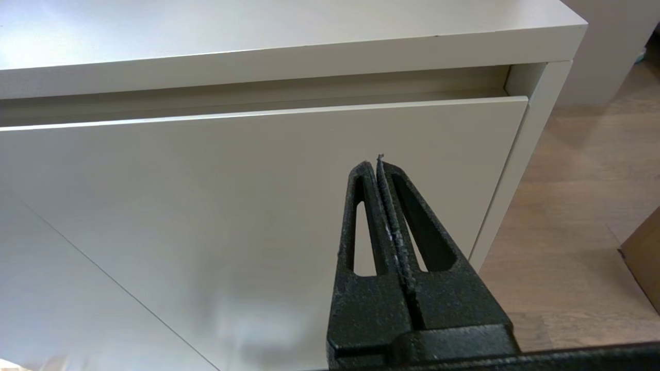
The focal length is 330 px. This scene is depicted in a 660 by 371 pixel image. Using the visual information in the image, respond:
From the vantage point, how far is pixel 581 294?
2.854 ft

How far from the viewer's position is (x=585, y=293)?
87.1 centimetres

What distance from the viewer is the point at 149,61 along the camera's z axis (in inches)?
7.95

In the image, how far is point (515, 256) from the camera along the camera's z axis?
94.9 cm

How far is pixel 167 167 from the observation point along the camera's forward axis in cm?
25.4

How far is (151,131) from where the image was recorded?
0.761ft

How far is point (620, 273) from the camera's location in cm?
89.9
